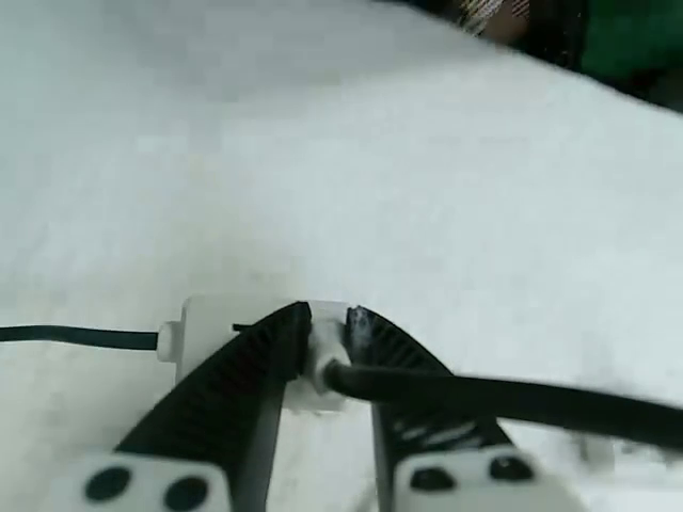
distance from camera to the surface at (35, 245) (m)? Approximately 0.262 metres.
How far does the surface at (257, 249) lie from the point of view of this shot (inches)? Approximately 10.3 inches.
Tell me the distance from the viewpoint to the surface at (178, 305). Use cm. Approximately 24.7 centimetres.
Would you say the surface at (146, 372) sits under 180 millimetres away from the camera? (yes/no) No.
